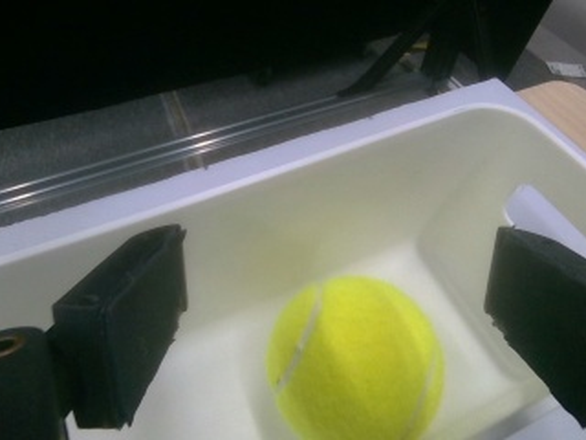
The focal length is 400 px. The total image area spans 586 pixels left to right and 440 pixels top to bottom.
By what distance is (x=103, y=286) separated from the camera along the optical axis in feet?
0.224

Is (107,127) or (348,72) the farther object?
(348,72)

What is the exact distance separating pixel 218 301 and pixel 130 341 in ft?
0.354

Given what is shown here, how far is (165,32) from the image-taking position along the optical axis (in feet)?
3.333

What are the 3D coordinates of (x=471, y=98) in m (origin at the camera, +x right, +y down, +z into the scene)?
(0.141, -0.096, 0.311)

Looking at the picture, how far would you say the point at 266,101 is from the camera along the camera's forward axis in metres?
1.328

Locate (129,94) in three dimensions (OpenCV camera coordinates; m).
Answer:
(-0.464, -0.355, 1.132)

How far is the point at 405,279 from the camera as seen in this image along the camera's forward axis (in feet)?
0.701

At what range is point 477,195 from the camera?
18.3 centimetres

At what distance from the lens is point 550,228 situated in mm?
237

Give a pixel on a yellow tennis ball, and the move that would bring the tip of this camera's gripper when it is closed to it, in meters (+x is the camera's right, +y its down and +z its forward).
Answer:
(356,360), offset (0.011, 0.041, 0.021)

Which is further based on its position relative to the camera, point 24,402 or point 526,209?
point 526,209

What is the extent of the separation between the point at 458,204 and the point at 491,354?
0.245 ft

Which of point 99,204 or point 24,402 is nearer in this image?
point 24,402

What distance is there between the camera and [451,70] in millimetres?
1350

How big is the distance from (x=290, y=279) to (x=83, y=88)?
3.604ft

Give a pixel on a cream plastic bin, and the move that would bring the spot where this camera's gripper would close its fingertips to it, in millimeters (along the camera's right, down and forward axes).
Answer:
(279, 195), offset (-16, -15, 29)

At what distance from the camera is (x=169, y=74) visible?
1.128 meters

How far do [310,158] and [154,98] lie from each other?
1.311 m
